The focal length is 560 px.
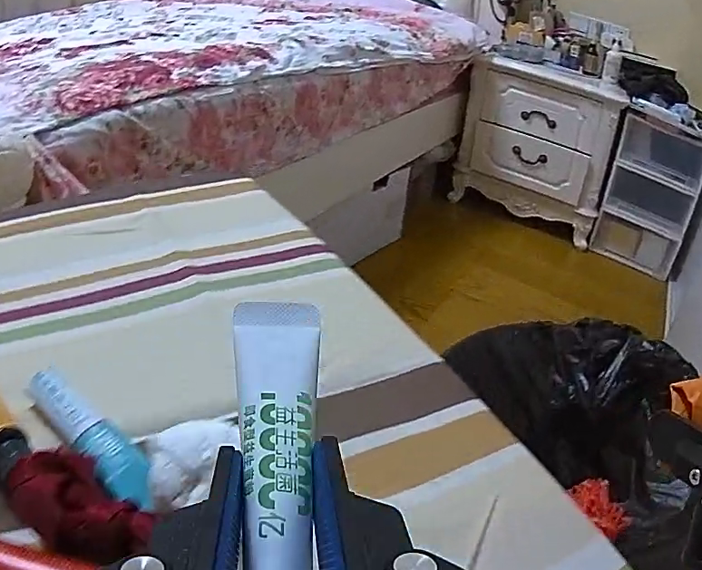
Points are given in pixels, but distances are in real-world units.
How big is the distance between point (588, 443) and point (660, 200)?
1575 millimetres

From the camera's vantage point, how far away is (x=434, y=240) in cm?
175.4

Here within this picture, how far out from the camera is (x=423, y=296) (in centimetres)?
148.2

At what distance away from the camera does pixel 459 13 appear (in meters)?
2.00

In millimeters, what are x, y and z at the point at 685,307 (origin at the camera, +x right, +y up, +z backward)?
(901, -43, -1298)

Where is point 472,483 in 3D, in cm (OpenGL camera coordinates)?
(5.2, -8.1, -21.8)

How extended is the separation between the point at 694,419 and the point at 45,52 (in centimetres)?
120.7

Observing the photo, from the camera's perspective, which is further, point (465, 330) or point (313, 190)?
point (465, 330)

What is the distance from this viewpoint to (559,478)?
1.339ft

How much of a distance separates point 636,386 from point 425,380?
262mm

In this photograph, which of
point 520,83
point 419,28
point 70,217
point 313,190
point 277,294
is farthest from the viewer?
point 520,83

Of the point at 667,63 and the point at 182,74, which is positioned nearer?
the point at 182,74

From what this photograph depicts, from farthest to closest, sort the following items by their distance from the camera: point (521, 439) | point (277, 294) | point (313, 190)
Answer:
1. point (313, 190)
2. point (521, 439)
3. point (277, 294)

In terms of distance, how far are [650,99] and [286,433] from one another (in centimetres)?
188.7

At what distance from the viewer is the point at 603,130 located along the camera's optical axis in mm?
1632

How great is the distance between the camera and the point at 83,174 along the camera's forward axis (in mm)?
664

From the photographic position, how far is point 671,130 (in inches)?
60.92

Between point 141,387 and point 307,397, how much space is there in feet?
0.52

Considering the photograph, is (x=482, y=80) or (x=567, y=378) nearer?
(x=567, y=378)

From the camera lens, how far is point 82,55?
90.4 centimetres

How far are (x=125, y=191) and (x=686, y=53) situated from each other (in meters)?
2.11

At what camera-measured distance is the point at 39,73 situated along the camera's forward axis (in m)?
0.74

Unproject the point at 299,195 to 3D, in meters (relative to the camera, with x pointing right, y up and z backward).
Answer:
(-0.107, 0.192, -1.177)
